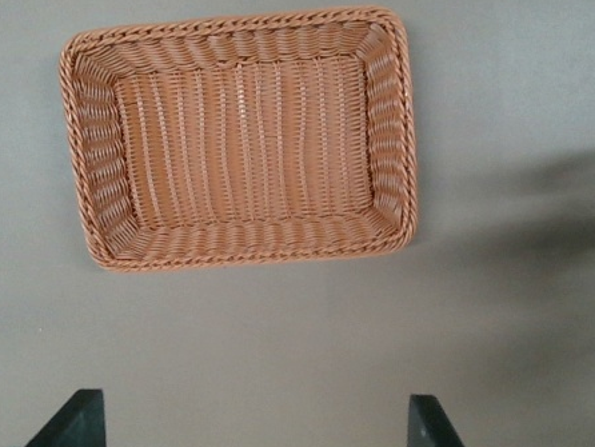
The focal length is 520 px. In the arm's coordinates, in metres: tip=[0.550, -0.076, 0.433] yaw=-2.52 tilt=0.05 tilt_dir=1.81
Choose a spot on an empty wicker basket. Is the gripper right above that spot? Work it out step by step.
Empty wicker basket: pixel (247, 23)
Going straight down, the gripper lands at: (287, 236)
Error right in the picture ≈ -0.034 m
Error up in the picture ≈ 0.214 m
Picture right, in the arm's axes = (cos(yaw), sin(yaw)) = (cos(-2.52), sin(-2.52)) = (-0.813, -0.582)
Picture up, in the arm's axes = (-sin(yaw), cos(yaw)) = (0.582, -0.813)
Move = error right * picture right + error up * picture up = -0.034 * (-0.813, -0.582) + 0.214 * (0.582, -0.813) = (0.152, -0.154) m
Goal = tip + move = (0.550, -0.076) + (0.152, -0.154) = (0.702, -0.230) m
Length of the move = sqrt(0.152^2 + (-0.154)^2) = 0.216 m
Lined up (within 0.02 m)? 0.216 >= 0.02, so no
